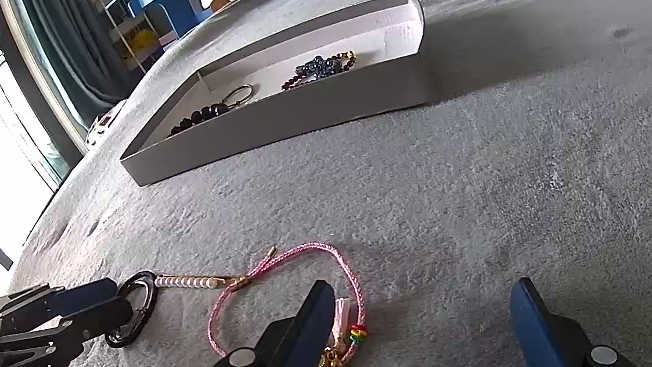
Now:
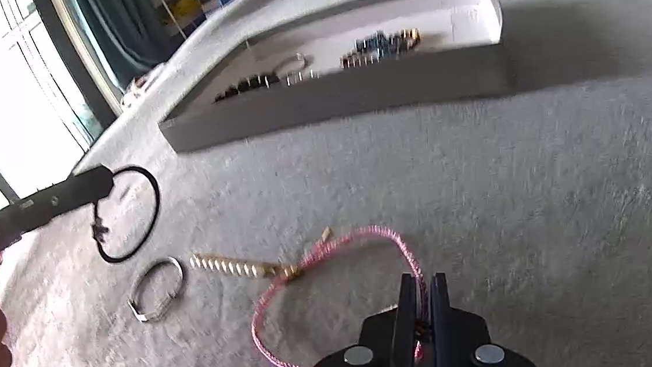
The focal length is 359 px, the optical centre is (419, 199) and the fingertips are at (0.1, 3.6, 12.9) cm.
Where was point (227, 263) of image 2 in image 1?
[185, 279]
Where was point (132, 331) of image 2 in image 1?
[108, 349]
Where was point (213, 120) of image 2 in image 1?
[169, 151]
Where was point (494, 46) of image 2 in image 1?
[412, 58]
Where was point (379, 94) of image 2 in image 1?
[314, 114]
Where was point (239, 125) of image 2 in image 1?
[193, 155]
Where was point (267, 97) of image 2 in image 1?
[216, 125]
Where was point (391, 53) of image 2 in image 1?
[327, 75]
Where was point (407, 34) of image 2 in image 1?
[342, 56]
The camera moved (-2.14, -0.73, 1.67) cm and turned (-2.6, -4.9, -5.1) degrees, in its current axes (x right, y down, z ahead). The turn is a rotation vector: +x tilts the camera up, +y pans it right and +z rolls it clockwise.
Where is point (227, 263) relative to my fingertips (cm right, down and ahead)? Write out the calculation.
Match in image 1: (185, 279)
Lens distortion: too large to triangulate
Depth by eye ≈ 16.8 cm
Right of the camera ≈ -10.1 cm
Down from the camera ≈ 3.4 cm
Offset = (right, down, depth) − fingertips = (-10.1, 3.4, 16.8) − (0.1, 3.6, 12.9) = (-10.2, -0.2, 3.9) cm
Would the fingertips close on that exact spot? no
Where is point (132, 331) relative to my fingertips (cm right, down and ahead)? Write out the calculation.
Match in image 1: (108, 349)
Lens distortion: too large to triangulate
Depth by eye ≈ 15.0 cm
Right of the camera ≈ -17.0 cm
Down from the camera ≈ 7.8 cm
Offset = (right, down, depth) − fingertips = (-17.0, 7.8, 15.0) − (0.1, 3.6, 12.9) = (-17.1, 4.2, 2.1) cm
Would the fingertips close on that exact spot? no
